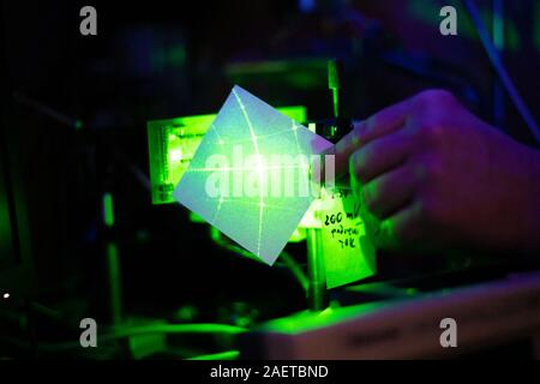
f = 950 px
What's your best estimate of how long the green illuminated bracket is? Tell me briefly.
Looks like 4.9 inches.
